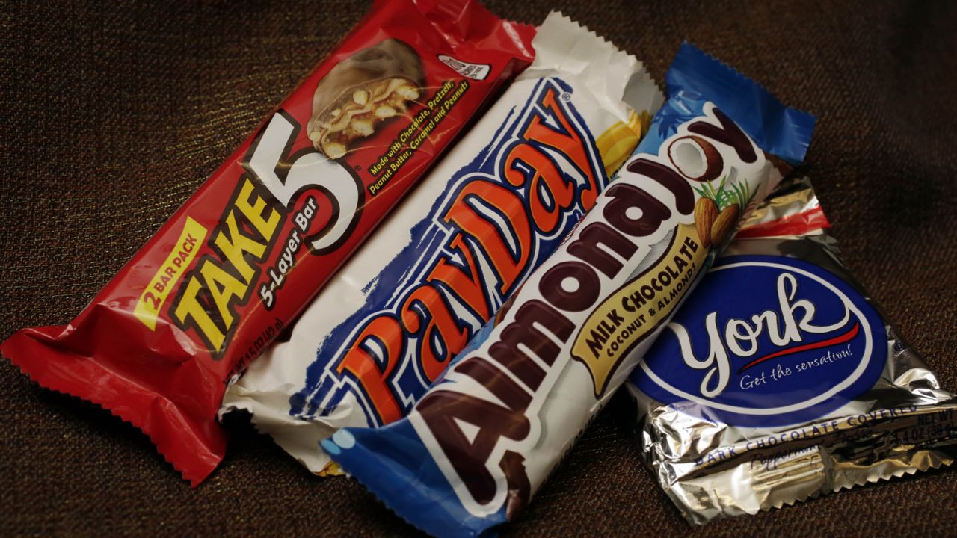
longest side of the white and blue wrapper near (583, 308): 15 centimetres.
